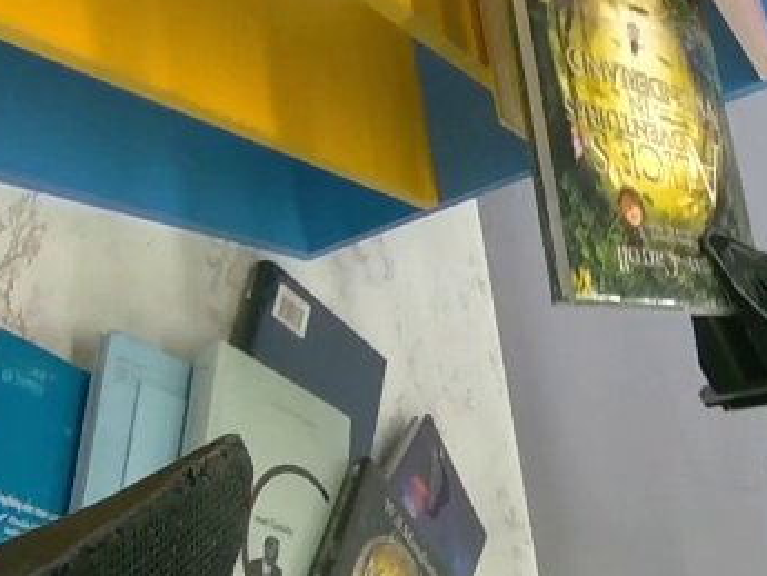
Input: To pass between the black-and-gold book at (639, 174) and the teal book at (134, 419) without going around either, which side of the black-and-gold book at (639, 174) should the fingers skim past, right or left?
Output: Left
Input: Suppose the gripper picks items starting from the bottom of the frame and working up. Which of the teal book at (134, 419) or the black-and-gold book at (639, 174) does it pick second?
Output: The black-and-gold book
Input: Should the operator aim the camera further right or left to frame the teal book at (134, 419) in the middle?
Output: Left
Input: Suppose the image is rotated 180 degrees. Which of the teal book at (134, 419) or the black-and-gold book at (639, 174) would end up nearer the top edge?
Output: The teal book
